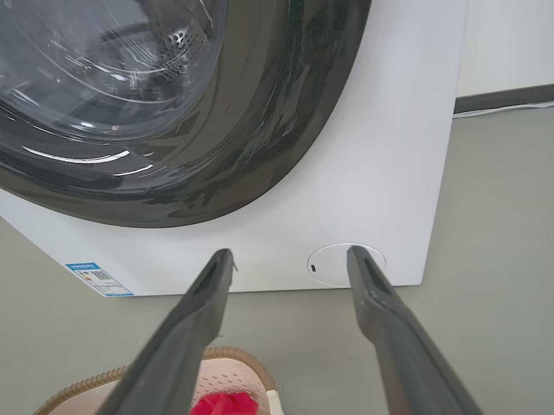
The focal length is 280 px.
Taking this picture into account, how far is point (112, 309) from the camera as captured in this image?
21.69 inches

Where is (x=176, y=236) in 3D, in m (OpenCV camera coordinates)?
(-0.134, 0.039, 0.381)

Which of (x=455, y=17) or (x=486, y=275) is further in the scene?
(x=486, y=275)

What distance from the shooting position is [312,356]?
0.405m

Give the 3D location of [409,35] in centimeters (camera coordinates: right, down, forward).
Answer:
(9.6, -12.5, 21.1)

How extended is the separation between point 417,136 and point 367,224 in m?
0.121

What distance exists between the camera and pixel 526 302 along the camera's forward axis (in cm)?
39.2

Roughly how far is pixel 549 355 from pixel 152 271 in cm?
56.5

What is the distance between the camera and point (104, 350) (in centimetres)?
48.5

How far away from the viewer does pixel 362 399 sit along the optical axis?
348 mm

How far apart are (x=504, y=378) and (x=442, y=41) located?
1.291 ft

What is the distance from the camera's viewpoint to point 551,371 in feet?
1.047

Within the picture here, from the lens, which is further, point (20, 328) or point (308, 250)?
point (20, 328)

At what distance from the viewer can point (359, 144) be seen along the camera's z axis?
27.5cm

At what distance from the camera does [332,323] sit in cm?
43.9

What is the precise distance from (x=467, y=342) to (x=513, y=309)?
95 mm

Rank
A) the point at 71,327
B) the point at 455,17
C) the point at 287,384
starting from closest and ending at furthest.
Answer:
the point at 455,17 < the point at 287,384 < the point at 71,327

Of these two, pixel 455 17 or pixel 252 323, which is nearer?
pixel 455 17

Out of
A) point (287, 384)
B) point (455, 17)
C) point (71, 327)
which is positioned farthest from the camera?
point (71, 327)

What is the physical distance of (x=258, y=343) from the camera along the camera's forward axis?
437 mm

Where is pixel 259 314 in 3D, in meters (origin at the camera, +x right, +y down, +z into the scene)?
(-0.030, 0.183, 0.473)

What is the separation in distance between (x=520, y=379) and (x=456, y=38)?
15.68 inches

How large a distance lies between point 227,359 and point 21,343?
52.3cm
